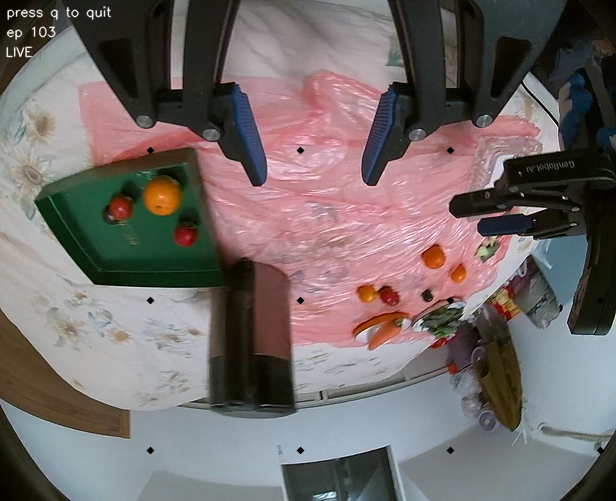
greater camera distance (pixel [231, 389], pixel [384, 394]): pixel [384, 394]
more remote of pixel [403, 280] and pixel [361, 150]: pixel [403, 280]
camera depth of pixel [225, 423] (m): 1.45
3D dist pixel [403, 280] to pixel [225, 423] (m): 1.96
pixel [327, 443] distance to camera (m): 1.43
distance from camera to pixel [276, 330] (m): 0.33
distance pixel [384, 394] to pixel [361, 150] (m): 2.20
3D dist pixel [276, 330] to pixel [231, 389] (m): 0.14
